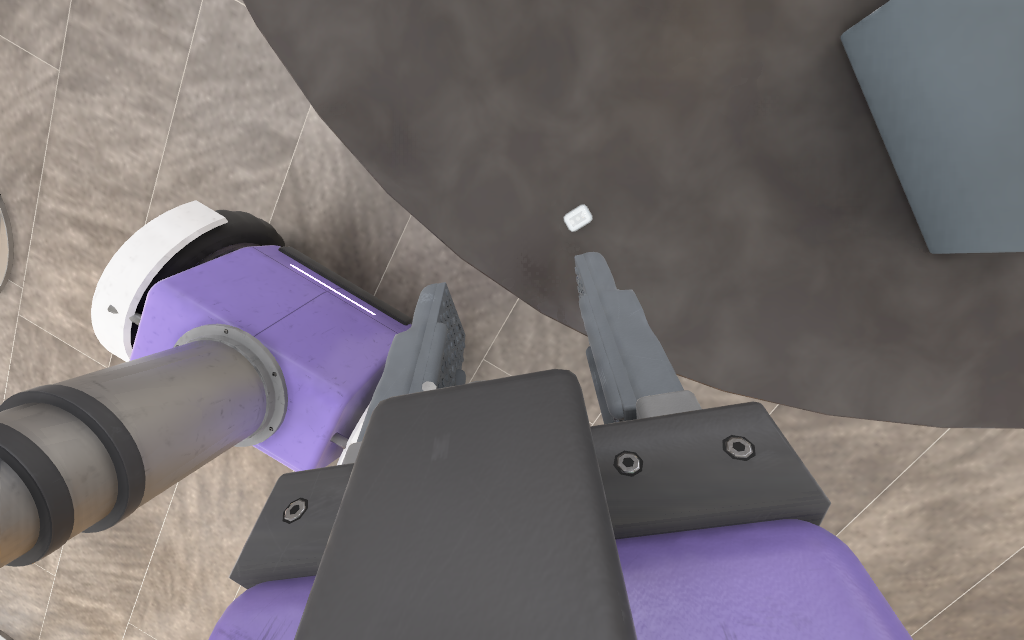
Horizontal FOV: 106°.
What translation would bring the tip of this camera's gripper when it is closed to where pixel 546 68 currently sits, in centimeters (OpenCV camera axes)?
(2.0, -14.9, 8.7)

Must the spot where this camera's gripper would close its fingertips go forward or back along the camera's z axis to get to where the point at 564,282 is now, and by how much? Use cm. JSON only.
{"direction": "forward", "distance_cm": 11.6}

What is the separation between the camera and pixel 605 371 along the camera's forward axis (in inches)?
3.84

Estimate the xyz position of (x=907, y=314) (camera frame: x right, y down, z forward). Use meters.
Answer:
(0.249, -0.003, 0.246)

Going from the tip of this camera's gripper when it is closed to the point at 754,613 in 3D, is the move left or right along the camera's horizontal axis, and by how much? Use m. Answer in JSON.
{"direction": "right", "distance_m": 0.027}

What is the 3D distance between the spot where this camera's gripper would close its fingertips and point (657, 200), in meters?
0.15

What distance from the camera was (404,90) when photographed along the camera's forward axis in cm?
26.0

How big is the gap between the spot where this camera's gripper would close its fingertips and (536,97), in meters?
0.16

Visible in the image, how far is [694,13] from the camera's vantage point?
22.7 cm

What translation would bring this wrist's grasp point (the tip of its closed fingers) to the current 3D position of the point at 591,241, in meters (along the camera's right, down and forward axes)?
(0.052, -0.044, 0.107)

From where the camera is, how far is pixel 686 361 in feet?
0.90

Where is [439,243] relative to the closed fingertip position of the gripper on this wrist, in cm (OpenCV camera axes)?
(-16.4, -16.2, 71.5)

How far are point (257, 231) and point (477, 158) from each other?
2.289ft

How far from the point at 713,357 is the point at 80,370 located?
161.8cm

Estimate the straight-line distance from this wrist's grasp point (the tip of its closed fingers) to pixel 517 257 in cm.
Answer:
12.2

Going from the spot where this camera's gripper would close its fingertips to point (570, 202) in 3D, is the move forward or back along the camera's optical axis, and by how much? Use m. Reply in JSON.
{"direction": "forward", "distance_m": 0.103}

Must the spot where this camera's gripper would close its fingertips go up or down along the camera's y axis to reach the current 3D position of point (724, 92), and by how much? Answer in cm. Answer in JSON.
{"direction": "up", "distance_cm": 12.7}

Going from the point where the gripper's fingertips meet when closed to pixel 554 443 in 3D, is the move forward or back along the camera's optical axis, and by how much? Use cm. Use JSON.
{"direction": "back", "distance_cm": 11.2}

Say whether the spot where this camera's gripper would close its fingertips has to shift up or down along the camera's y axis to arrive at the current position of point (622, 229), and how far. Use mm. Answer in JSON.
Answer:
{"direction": "up", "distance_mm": 51}

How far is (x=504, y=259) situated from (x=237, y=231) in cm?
68.3
